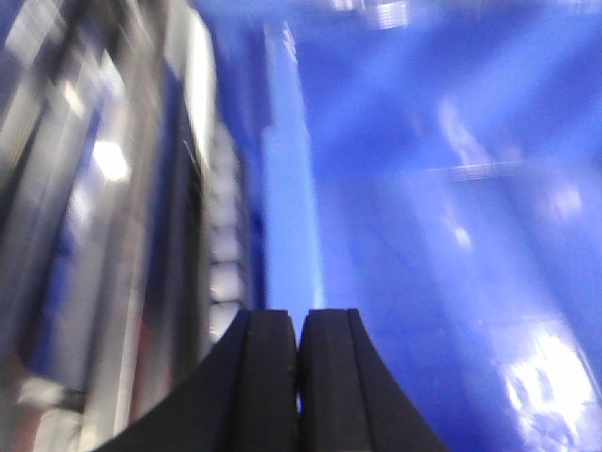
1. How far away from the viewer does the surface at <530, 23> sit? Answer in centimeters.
34 centimetres
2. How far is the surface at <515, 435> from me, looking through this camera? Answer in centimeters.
31 centimetres
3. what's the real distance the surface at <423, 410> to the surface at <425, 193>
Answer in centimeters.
19 centimetres
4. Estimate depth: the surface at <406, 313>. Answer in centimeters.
37 centimetres
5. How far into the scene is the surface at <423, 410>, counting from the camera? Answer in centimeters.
33 centimetres
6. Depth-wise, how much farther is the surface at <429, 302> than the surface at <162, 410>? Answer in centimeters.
30 centimetres
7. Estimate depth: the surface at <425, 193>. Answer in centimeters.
44 centimetres
